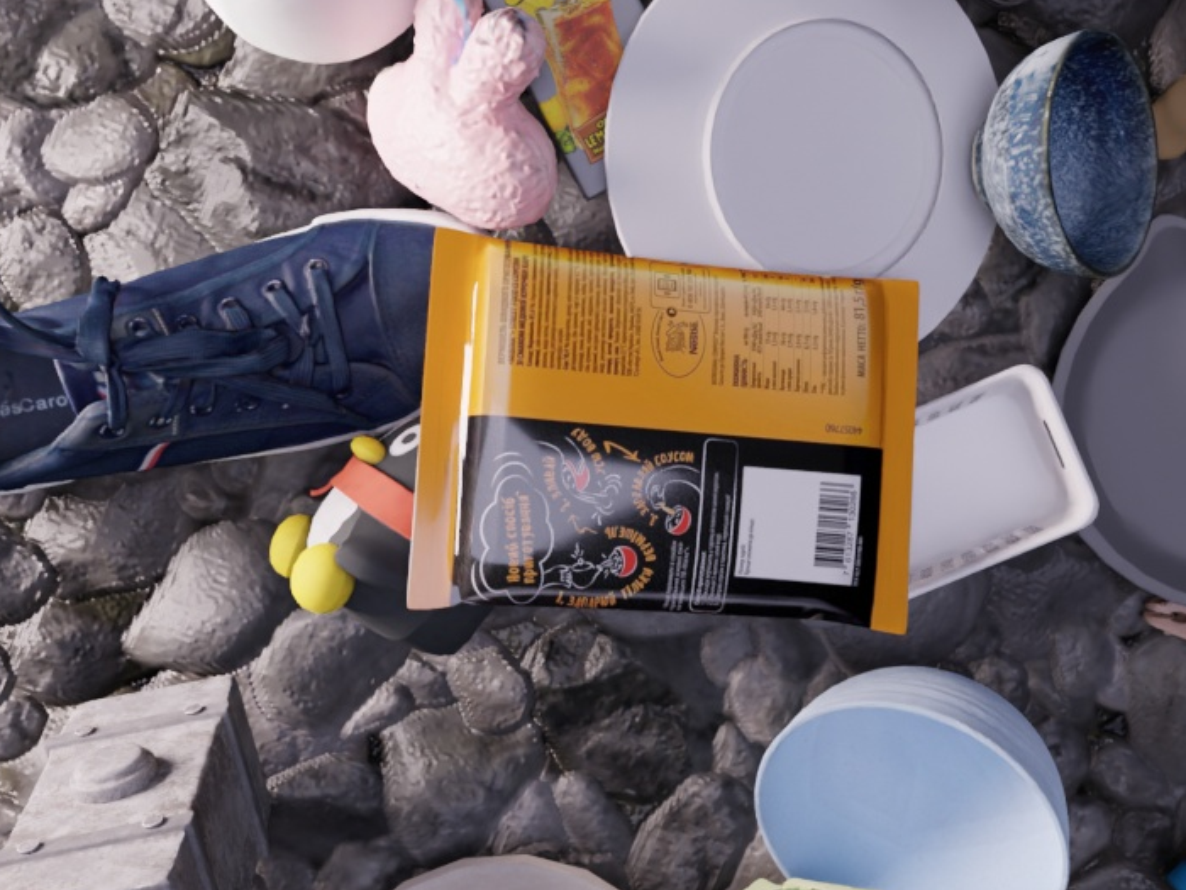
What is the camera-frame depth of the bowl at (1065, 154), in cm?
73.2
